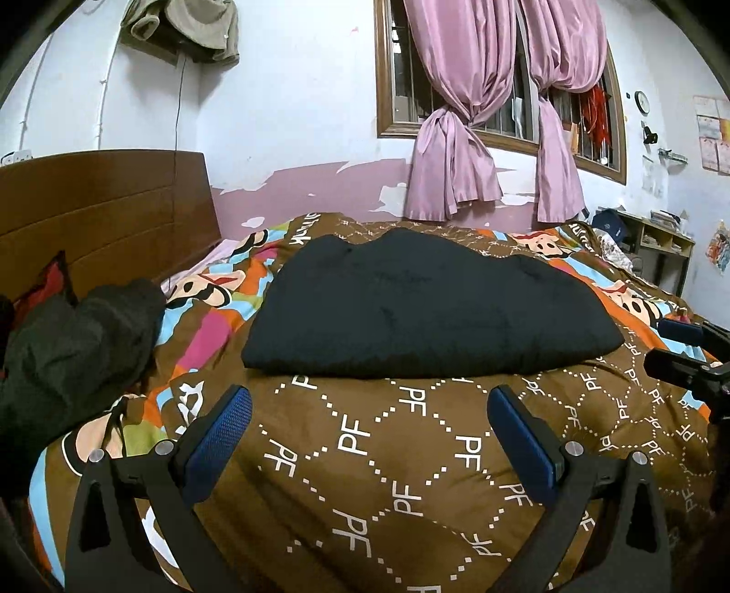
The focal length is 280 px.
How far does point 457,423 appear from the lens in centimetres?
23.5

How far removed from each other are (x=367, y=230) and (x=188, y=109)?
107.5 centimetres

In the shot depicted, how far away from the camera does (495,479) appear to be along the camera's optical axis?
0.640 ft

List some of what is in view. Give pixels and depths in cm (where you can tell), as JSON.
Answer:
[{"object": "headboard", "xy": [104, 215]}, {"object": "bed", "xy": [410, 479], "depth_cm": 19.8}]

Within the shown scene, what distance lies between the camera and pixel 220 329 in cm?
46.5

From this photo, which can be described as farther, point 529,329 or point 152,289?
point 152,289

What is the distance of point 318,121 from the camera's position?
42.47 inches

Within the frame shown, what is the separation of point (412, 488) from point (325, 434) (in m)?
0.087

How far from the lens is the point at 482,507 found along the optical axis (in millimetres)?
174

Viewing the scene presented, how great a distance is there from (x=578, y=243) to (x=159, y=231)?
1.775m

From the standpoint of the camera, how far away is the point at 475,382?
0.279 m

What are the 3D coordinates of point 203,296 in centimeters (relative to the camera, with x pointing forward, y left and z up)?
(57.4, 38.4, 2.6)

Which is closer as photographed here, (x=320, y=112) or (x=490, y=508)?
(x=490, y=508)

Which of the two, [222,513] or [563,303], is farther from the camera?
[563,303]

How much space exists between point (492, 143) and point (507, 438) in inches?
58.30

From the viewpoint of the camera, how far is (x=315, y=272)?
0.312 m

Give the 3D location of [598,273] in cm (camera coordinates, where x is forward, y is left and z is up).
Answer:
(79.0, -88.6, 13.1)

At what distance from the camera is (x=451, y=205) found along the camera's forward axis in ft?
3.793
